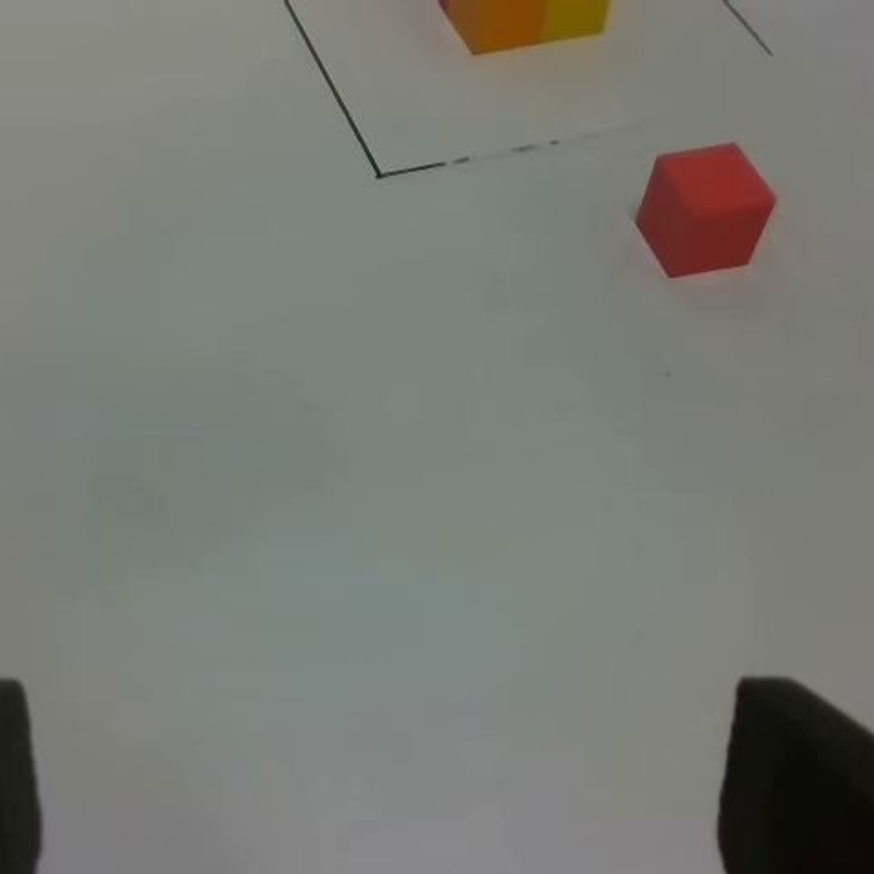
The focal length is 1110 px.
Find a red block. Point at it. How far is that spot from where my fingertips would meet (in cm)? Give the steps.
Where the fingertips would meet: at (389, 716), depth ≈ 12.4 cm
Red block: at (708, 202), depth ≈ 47.4 cm
Forward = object depth - fingertip depth = 47.4 - 12.4 = 35.0 cm
Right of the fingertips ≈ 14.5 cm
Down from the fingertips ≈ -13.4 cm
Total distance = √(forward² + right² + down²) = √(35.0² + 14.5² + (-13.4)²) = 40.2 cm
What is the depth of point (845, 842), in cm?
9.7
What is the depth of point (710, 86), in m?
0.589
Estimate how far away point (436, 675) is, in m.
0.378
